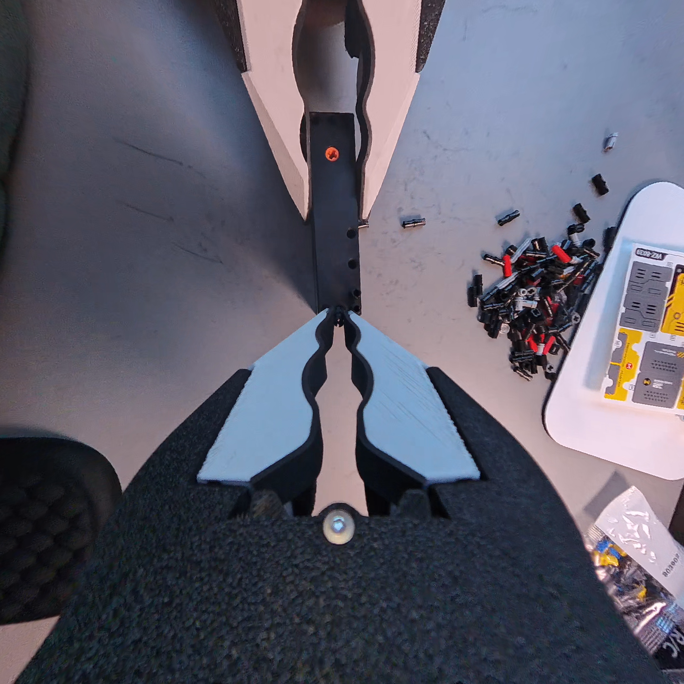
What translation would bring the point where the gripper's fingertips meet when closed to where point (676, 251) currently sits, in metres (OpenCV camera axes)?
(0.273, -0.060, 0.082)

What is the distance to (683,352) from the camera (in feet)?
0.772

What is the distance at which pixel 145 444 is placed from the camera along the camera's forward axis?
8.26 inches

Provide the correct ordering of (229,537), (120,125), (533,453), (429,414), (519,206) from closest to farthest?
(229,537) < (429,414) < (120,125) < (519,206) < (533,453)

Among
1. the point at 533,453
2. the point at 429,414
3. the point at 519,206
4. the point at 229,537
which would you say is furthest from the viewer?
the point at 533,453

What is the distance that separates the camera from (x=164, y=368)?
20.5 centimetres

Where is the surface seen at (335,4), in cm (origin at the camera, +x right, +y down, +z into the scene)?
(-0.3, -17.6, 15.0)

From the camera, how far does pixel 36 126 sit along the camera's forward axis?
18.0 centimetres

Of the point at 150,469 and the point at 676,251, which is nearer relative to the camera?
the point at 150,469

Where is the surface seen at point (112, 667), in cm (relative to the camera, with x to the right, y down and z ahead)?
(-3.0, 4.2, 3.7)

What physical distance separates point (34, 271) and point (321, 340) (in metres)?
0.213

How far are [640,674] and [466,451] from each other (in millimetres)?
37

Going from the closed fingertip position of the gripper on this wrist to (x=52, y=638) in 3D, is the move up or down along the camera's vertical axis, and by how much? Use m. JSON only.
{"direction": "down", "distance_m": 0.059}

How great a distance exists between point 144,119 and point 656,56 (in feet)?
1.234

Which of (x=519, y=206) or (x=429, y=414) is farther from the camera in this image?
(x=519, y=206)

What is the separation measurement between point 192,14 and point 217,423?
0.853 ft

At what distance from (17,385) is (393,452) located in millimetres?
265

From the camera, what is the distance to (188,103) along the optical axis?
18.8 centimetres

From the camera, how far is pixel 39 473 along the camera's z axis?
185 mm

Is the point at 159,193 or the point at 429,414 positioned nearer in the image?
the point at 429,414

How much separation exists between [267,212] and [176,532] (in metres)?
0.195

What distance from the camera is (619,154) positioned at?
0.224 metres

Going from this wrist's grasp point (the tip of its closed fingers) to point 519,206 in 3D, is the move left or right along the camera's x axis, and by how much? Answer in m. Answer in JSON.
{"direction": "right", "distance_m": 0.137}

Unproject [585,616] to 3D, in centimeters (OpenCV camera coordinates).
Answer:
(3.8, 4.3, 4.4)

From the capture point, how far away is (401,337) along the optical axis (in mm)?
222

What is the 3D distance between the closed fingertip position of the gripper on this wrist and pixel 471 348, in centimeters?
13.0

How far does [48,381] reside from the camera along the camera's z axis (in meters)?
0.197
